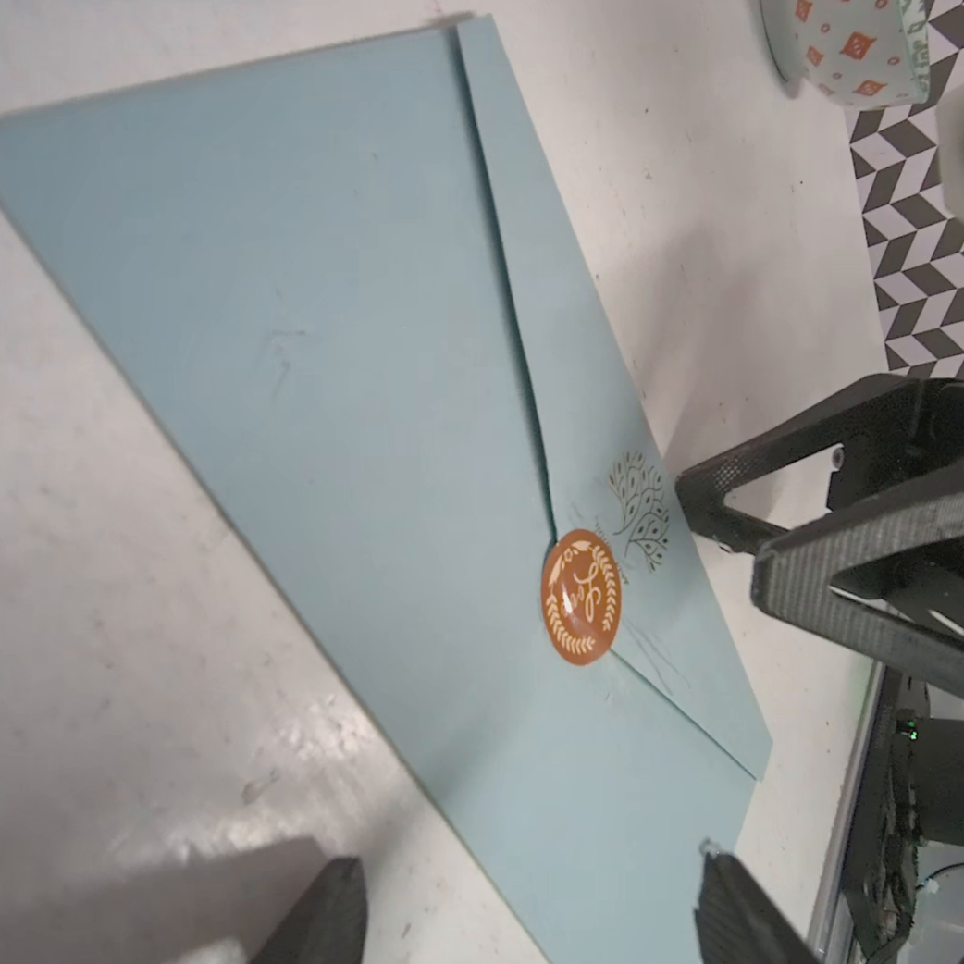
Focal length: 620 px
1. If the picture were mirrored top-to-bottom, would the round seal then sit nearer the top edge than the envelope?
yes
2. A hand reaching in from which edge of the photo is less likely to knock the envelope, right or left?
right
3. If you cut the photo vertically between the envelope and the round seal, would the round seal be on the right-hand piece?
yes
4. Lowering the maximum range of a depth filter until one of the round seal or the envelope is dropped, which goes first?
the round seal
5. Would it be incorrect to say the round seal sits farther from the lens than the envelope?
no
